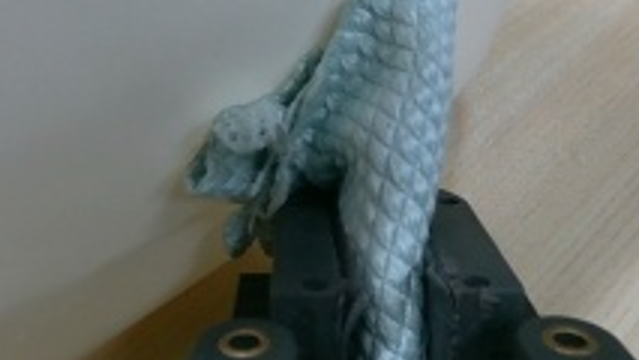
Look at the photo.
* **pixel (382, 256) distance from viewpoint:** 9 cm
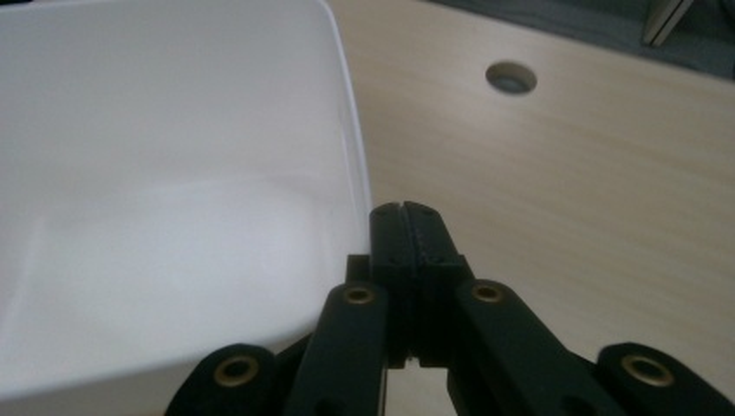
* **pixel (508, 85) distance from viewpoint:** 37 cm
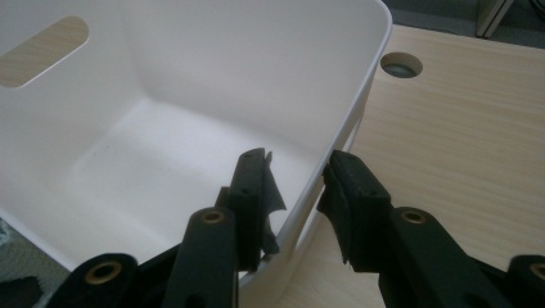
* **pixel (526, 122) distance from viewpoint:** 28 cm
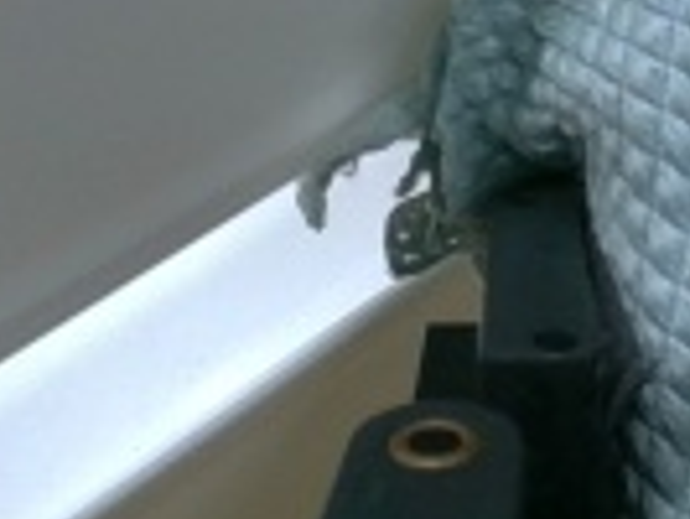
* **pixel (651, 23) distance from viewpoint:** 9 cm
